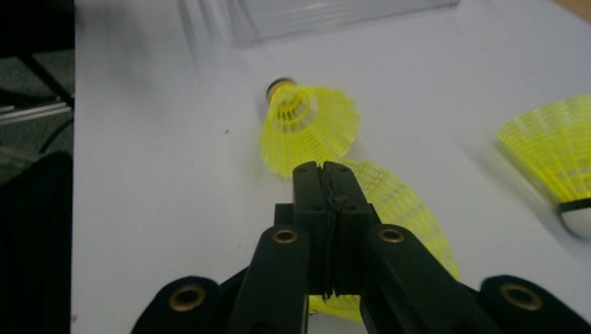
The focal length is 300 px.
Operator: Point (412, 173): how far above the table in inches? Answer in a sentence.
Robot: Its height is 0.0 inches.
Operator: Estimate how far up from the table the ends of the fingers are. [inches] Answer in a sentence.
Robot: The tips are 3.2 inches up.
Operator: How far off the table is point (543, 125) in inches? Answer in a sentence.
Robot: Its height is 1.7 inches.
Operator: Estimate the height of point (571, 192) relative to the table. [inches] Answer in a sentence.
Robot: It's 0.9 inches up.
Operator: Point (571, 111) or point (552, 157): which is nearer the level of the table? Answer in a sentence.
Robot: Point (552, 157) is lower.
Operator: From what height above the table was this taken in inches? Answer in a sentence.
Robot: It's 7.0 inches up.
